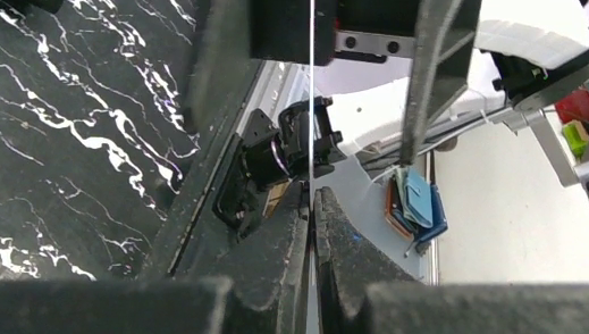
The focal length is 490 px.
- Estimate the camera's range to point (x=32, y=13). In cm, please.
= 48.5
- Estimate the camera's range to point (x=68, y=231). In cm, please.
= 44.1
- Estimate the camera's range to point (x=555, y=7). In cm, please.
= 41.3
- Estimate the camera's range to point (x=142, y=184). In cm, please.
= 52.1
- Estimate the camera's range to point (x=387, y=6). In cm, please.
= 21.1
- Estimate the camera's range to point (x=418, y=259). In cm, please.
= 99.5
